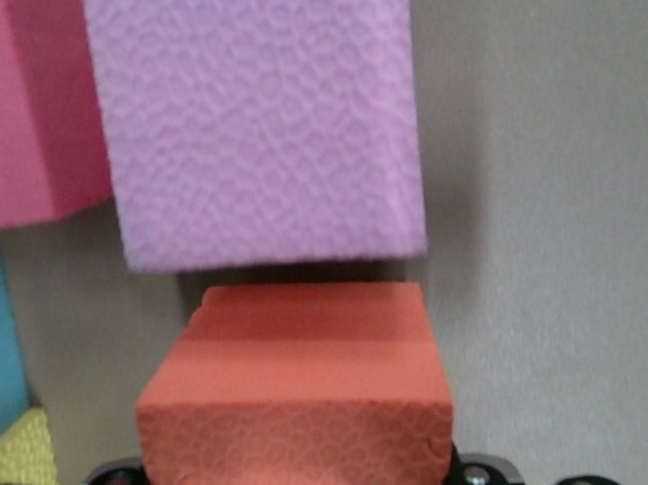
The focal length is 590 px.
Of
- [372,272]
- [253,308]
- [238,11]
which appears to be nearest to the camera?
[238,11]

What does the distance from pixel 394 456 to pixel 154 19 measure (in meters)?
0.093

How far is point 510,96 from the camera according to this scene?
6.31 inches

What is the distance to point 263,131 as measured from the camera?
107 mm

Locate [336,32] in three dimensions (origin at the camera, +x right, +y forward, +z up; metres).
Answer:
(0.002, 0.101, 0.037)

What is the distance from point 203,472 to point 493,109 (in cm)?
11.7

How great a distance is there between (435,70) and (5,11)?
4.10 inches

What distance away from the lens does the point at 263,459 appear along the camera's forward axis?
0.385ft

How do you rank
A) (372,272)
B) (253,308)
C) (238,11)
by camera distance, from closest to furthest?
(238,11) < (253,308) < (372,272)

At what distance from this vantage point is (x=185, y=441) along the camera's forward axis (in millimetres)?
116

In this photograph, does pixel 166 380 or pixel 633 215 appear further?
pixel 633 215

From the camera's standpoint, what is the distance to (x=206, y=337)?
14.1 cm

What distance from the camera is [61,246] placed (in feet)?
0.617

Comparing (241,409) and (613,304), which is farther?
(613,304)

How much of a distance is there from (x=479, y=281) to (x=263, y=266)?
65mm

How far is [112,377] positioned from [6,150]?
0.337 ft

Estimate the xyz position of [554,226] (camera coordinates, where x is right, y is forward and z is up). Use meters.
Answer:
(0.067, 0.168, 0.005)

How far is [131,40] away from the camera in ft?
0.346

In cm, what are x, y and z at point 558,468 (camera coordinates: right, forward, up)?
(7.5, 18.8, -7.2)

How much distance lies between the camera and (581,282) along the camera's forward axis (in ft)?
0.563

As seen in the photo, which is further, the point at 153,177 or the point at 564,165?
the point at 564,165

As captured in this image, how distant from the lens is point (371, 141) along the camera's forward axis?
0.105 meters

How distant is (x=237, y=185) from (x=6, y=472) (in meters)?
0.137
